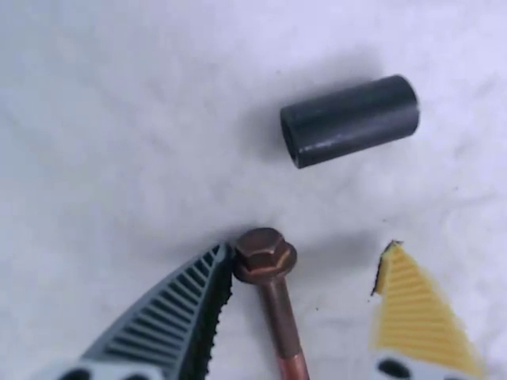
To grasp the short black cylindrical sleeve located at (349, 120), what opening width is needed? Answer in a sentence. Width-wise, the short black cylindrical sleeve located at (349, 120) comes in at 0.8 in.
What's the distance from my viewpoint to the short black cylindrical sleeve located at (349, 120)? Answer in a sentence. The camera is separated from the short black cylindrical sleeve located at (349, 120) by 4.2 in.
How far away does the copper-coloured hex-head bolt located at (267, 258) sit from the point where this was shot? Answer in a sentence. Looking through the camera, the copper-coloured hex-head bolt located at (267, 258) is about 4.7 in away.
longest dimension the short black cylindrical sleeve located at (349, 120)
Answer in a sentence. Judging from the image, the short black cylindrical sleeve located at (349, 120) is about 1.6 in long.
